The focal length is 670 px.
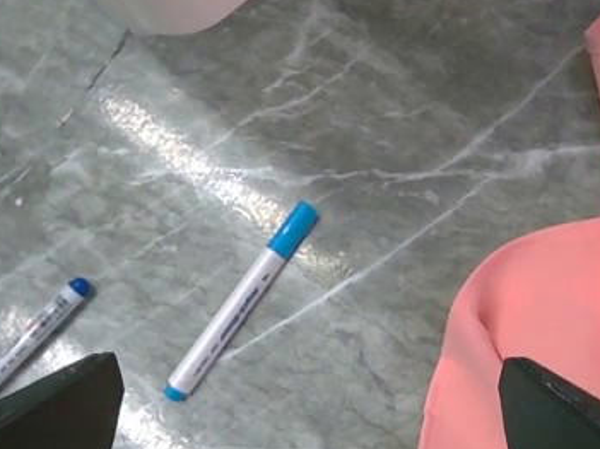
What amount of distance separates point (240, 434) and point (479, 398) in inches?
4.80

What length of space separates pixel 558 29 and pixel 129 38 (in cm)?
23.9

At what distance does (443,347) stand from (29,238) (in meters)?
0.236

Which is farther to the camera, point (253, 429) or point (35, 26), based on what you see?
point (35, 26)

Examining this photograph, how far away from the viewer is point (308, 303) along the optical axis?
1.142 feet

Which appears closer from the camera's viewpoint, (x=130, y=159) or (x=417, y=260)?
(x=417, y=260)

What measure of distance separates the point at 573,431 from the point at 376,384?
0.238 m

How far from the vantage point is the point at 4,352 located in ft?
1.215

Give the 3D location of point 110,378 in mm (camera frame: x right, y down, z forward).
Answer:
(-42, 34, 147)

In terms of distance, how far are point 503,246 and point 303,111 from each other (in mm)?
132

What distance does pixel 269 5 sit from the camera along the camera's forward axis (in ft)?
1.289

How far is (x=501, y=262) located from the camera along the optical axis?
315 millimetres

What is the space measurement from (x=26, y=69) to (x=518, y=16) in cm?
28.2

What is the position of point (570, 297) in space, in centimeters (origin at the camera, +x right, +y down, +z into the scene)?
(12.5, 3.4, 30.4)

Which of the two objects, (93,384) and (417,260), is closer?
(93,384)

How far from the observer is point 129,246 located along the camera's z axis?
373 millimetres

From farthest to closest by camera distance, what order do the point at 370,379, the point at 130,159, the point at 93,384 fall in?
the point at 130,159
the point at 370,379
the point at 93,384

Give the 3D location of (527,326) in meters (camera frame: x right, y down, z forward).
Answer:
(0.106, 0.048, 0.306)

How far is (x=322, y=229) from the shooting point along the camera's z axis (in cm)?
35.6

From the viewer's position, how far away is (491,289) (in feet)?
1.030

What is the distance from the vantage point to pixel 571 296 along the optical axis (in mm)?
304

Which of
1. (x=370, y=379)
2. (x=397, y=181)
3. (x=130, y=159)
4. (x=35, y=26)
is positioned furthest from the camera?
(x=35, y=26)

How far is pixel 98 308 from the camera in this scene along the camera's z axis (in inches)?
14.46
